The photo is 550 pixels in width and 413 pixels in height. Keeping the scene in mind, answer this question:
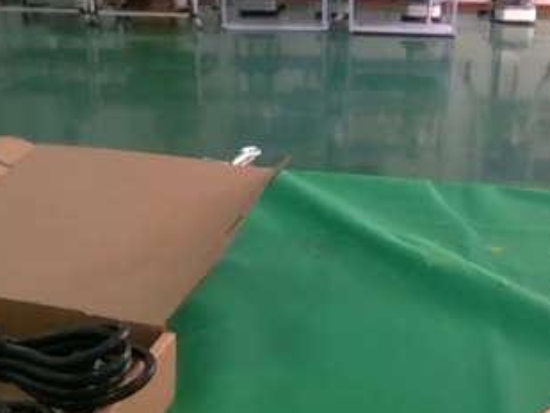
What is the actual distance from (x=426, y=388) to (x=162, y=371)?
6.77 inches

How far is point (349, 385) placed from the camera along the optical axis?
1.547 ft

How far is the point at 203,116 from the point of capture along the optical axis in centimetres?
323.4

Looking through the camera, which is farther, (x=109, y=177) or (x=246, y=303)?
(x=109, y=177)

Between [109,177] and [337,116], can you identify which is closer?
[109,177]

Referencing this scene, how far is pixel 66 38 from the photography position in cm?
472.7

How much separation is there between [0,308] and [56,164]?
193mm

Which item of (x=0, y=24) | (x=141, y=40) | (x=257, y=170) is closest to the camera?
(x=257, y=170)

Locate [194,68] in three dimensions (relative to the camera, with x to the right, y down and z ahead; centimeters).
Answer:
(-44.8, -78.5, 399.3)

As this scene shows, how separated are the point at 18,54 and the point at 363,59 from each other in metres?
2.074

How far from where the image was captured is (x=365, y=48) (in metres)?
4.398

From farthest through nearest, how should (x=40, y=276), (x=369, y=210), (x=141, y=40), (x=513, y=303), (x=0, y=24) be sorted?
(x=0, y=24) → (x=141, y=40) → (x=369, y=210) → (x=513, y=303) → (x=40, y=276)

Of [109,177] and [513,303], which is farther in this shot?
[109,177]

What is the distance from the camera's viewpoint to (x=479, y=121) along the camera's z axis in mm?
3090

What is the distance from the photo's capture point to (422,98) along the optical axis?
3.452m

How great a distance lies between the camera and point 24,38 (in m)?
4.722

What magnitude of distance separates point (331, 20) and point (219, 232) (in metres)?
4.570

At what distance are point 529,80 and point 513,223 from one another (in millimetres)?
3166

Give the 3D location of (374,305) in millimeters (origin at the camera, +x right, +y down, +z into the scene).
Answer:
(81, 79, 562)

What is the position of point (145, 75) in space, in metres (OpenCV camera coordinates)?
(-0.705, -0.721, 3.889)

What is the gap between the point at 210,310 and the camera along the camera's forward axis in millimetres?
562

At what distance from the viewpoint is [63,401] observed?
396mm

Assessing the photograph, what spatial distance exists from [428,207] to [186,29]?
4.448m
